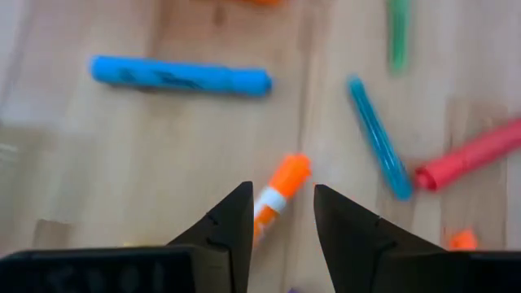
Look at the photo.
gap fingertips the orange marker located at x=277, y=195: 0.05 m
